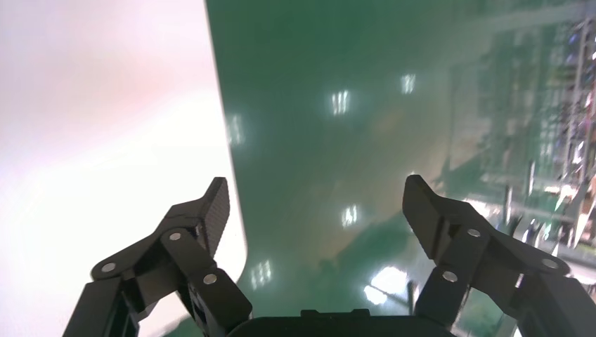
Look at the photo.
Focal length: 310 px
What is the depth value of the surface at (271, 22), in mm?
Roughly 366mm from the viewpoint.
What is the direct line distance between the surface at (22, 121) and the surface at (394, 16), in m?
Estimated: 0.531m.
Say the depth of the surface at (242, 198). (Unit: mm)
Looks like 379mm.
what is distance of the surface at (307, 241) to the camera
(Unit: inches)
Looks like 18.6in.
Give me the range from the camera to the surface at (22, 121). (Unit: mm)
Somewhere near 229mm.
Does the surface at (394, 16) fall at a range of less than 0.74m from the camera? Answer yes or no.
yes
